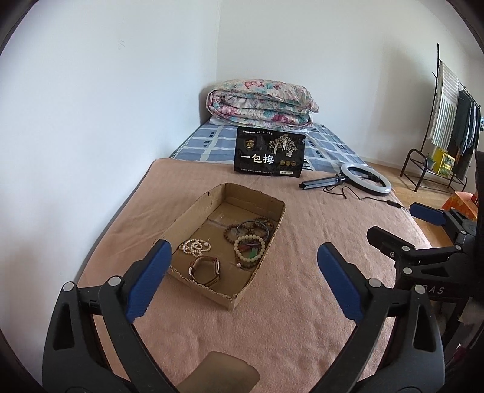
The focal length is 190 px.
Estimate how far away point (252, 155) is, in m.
0.601
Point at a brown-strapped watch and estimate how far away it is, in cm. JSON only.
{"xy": [206, 269], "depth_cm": 31.6}
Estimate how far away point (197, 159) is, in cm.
72.8
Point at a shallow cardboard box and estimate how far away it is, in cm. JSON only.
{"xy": [273, 200], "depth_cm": 42.5}
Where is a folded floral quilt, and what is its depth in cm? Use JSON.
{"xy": [262, 102], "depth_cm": 111.0}
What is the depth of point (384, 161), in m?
1.753
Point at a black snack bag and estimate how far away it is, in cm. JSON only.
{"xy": [269, 152], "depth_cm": 60.4}
